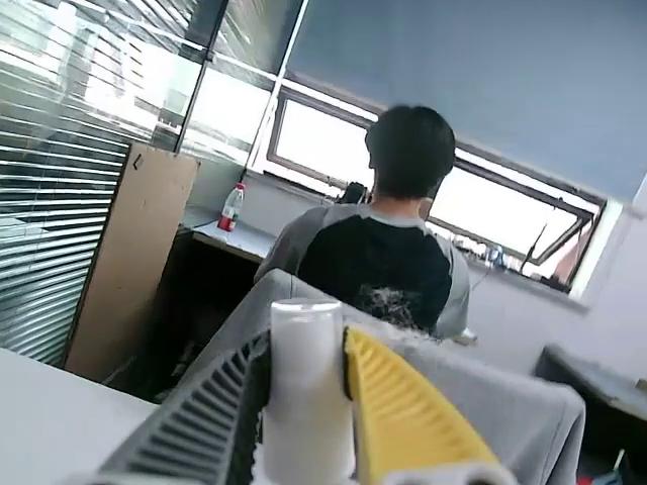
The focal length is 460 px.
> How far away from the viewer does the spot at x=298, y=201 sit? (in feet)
6.2 ft
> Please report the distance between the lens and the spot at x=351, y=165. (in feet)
6.2 ft
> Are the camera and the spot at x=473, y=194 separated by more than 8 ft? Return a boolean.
false
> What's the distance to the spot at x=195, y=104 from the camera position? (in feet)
3.7 ft
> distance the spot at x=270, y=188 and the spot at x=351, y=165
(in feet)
1.1 ft
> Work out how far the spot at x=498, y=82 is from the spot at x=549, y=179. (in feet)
1.4 ft
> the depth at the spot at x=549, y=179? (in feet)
6.1 ft
